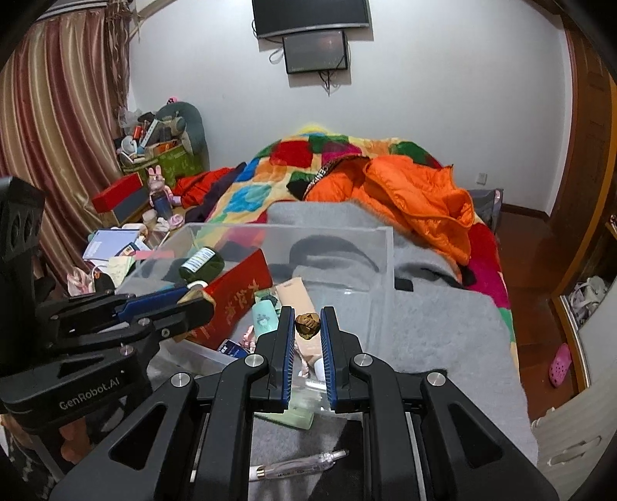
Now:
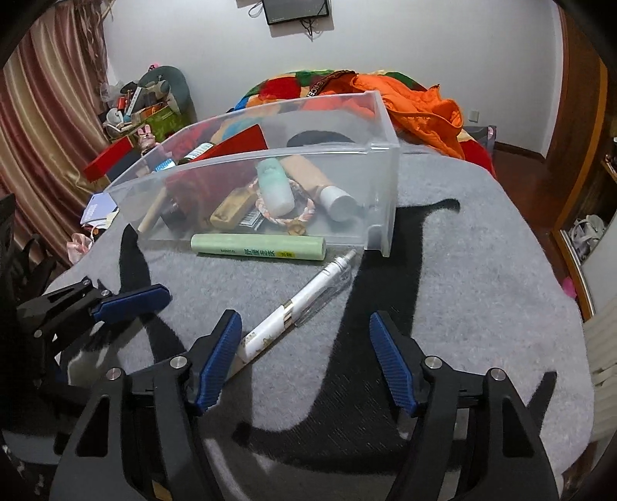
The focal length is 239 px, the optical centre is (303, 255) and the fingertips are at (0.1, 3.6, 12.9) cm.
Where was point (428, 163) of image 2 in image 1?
[429, 306]
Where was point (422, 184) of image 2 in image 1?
[417, 343]
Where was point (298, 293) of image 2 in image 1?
[285, 461]
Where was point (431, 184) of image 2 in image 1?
[426, 344]
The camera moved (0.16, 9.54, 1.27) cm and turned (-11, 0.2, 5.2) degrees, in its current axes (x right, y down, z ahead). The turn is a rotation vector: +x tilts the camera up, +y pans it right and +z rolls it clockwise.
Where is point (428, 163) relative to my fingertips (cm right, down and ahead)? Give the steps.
Same point in image 1: (429, 306)
Lens distortion: too large to triangulate
Depth by eye ≈ 20.9 cm
Right of the camera ≈ 12.9 cm
Down from the camera ≈ -9.6 cm
Offset = (right, down, depth) − fingertips = (12.9, -9.6, 20.9) − (0.1, 3.6, 12.9) = (12.8, -13.2, 8.0) cm
Would the fingertips close on that exact spot? no
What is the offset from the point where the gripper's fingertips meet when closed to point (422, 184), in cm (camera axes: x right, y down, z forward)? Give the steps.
Same point in image 1: (417, 343)
Lens distortion: too large to triangulate
Depth by eye ≈ 18.6 cm
Right of the camera ≈ 10.6 cm
Down from the camera ≈ -6.3 cm
Offset = (right, down, depth) − fingertips = (10.6, -6.3, 18.6) − (0.1, 3.6, 12.9) = (10.5, -9.9, 5.7) cm
Would the fingertips close on that exact spot? no
